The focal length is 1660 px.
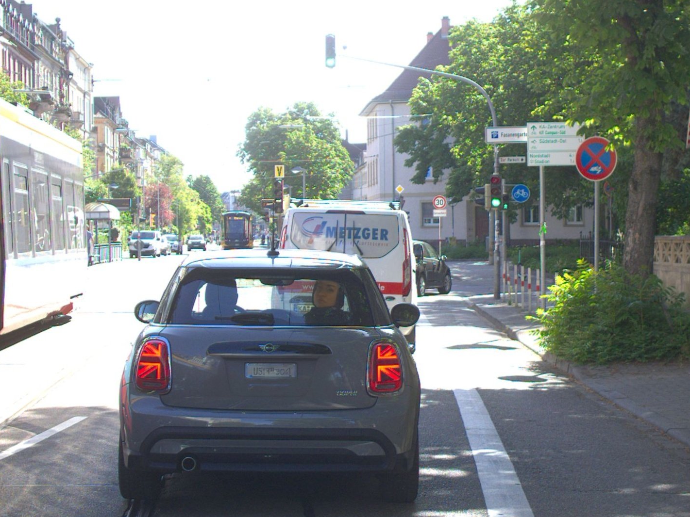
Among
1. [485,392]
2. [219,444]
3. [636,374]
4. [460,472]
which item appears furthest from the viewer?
[636,374]

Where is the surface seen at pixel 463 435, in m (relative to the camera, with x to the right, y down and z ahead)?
(0.94, 1.40, 13.22)

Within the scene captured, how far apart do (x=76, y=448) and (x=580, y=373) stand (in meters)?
9.51

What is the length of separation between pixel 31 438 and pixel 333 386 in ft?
13.8

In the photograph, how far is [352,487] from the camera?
31.9 ft

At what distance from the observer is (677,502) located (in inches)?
399

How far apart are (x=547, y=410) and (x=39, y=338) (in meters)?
11.1

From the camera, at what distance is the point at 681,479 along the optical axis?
36.3ft

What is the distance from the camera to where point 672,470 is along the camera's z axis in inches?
453

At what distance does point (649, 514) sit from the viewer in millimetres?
9615

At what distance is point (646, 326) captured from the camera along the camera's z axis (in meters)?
20.2

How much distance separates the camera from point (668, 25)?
20.2 metres

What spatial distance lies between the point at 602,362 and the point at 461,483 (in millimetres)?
9746

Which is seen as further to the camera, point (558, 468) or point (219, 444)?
point (558, 468)

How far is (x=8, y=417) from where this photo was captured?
14.0m

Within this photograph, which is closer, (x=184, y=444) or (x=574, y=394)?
(x=184, y=444)

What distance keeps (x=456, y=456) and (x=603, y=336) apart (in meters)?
8.63

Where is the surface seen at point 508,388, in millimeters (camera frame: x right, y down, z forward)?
(1746, 1374, 17755)

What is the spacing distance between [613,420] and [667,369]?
15.6 ft

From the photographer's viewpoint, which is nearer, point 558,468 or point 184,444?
point 184,444

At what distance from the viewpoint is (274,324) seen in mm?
9011

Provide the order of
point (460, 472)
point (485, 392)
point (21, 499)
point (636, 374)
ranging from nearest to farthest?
point (21, 499), point (460, 472), point (485, 392), point (636, 374)

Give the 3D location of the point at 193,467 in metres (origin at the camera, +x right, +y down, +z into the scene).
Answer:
(-0.81, 1.11, 8.86)
